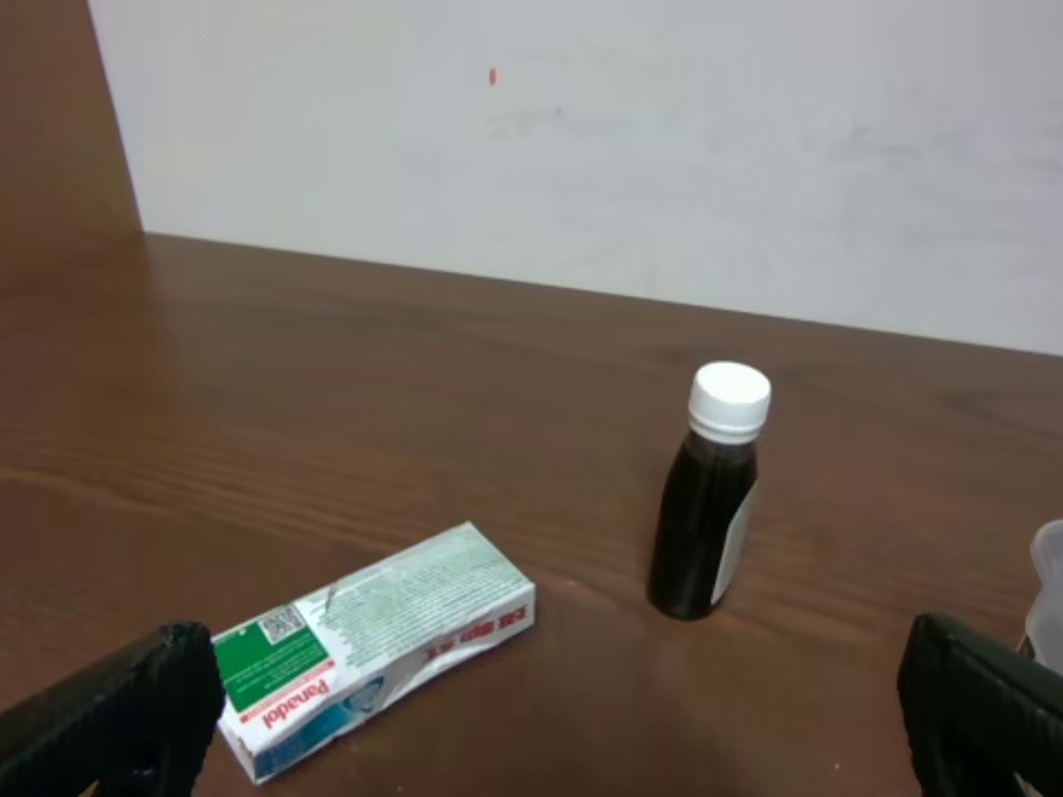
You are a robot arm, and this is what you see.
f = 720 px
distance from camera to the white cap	266 millimetres
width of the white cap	29 millimetres
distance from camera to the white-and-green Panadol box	262 millimetres
